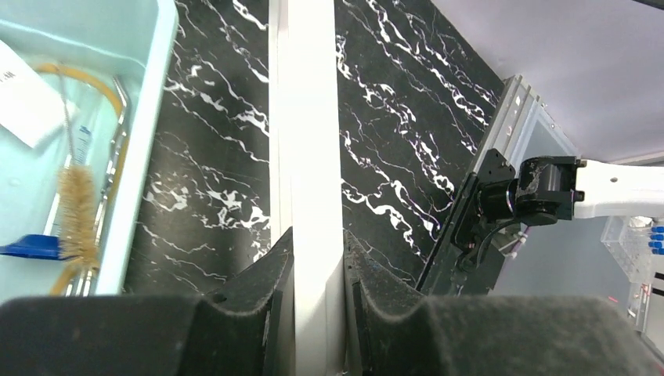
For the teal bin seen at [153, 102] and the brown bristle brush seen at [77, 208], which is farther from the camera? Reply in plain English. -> The brown bristle brush lies farther out.
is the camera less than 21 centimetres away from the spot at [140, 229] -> No.
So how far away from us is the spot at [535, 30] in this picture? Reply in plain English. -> It's 57.8 centimetres away.
